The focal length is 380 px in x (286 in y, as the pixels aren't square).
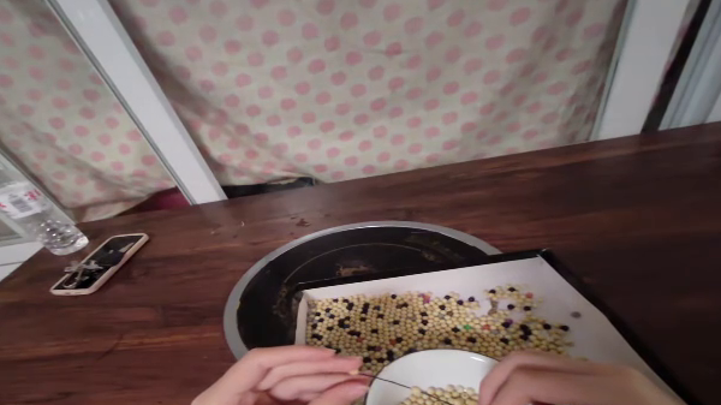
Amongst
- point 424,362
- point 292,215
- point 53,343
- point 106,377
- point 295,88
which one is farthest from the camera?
point 295,88

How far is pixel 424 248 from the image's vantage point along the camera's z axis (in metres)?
0.46

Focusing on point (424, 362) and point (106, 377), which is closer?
point (424, 362)

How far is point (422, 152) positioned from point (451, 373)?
57.0 centimetres

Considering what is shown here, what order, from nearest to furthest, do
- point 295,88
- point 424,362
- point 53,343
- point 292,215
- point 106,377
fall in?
point 424,362, point 106,377, point 53,343, point 292,215, point 295,88

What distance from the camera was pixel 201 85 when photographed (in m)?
0.64

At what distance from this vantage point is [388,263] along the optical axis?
1.427 feet

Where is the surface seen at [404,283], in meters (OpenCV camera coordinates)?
(0.045, 0.114, 0.397)

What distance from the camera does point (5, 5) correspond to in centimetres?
54.3

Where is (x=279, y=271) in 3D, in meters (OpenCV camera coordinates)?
(-0.100, 0.113, 0.448)

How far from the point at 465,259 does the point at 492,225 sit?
0.08 metres

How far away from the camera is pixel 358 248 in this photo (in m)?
0.47

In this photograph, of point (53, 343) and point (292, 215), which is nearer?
point (53, 343)

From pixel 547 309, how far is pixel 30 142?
913 millimetres

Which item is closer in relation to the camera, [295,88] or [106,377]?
[106,377]

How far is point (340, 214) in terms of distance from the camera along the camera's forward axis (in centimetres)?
57.5

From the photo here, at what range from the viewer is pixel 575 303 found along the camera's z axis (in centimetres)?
34.0

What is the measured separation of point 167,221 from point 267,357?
1.896 ft

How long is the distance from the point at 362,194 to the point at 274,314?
0.32 meters

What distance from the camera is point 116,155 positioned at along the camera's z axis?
0.68 m

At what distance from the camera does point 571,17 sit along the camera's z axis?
0.64 metres

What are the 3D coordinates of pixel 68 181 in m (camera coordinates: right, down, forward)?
(-0.619, -0.061, 0.751)

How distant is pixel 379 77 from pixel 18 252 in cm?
109.8
